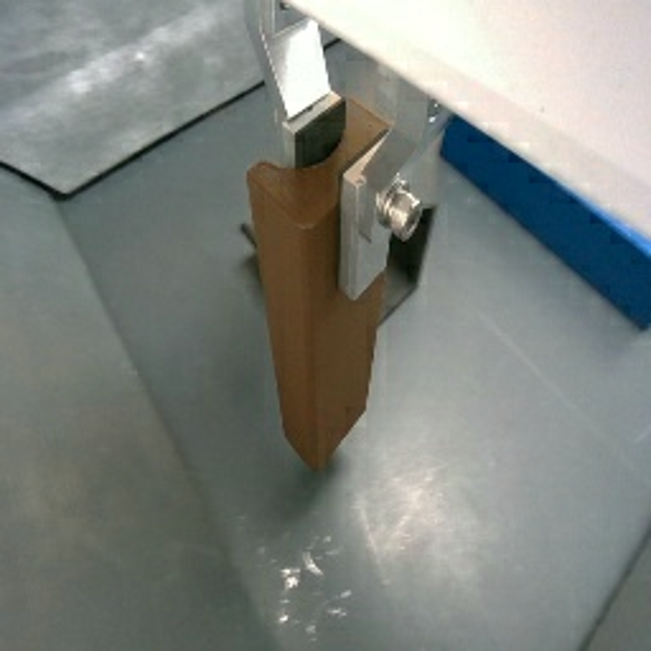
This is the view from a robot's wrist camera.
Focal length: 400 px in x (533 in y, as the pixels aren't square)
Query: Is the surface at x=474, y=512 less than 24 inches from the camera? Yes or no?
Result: yes
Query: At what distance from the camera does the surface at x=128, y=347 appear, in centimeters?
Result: 33.4 centimeters
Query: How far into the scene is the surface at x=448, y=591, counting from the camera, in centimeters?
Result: 25.3 centimeters
